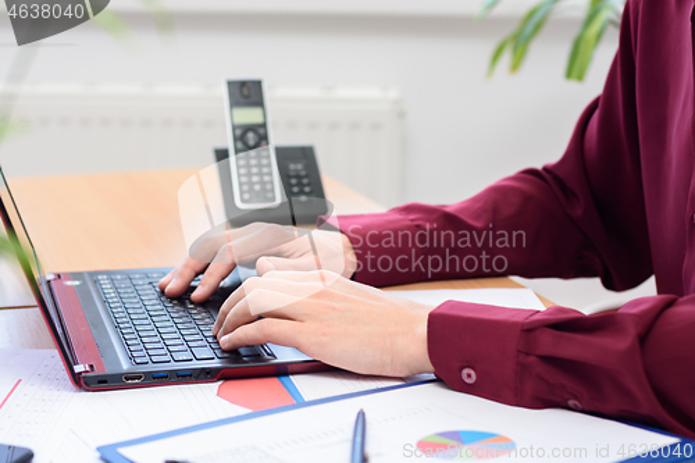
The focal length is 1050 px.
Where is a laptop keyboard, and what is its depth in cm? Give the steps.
Location: (163, 323)
Edges: (95, 281), (271, 356)
Span in the image = √((271 − 95)² + (356 − 281)²) = 191 px
Actual span ≈ 16.0 cm
Distance from the camera = focal length × actual span ÷ span in the image = 1050 × 16.0 ÷ 191 = 88.0 cm
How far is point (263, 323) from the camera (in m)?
0.813
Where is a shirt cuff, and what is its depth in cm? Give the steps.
Location: (477, 348)
Edges: (441, 305), (516, 402)
Span in the image = √((516 − 441)² + (402 − 305)²) = 123 px
Actual span ≈ 9.1 cm
Distance from the camera = focal length × actual span ÷ span in the image = 1050 × 9.1 ÷ 123 = 77.7 cm
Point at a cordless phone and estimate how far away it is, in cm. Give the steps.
Location: (250, 146)
Edges: (242, 81), (259, 207)
Span in the image = √((259 − 242)² + (207 − 81)²) = 127 px
Actual span ≈ 15.8 cm
Distance from the camera = focal length × actual span ÷ span in the image = 1050 × 15.8 ÷ 127 = 130.6 cm
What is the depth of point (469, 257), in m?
1.072
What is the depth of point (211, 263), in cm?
94.3
